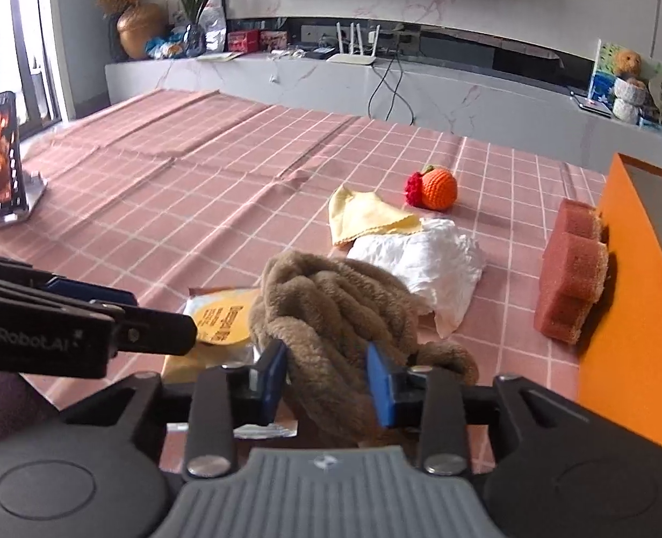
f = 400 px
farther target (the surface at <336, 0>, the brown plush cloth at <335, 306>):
The surface at <336, 0>.
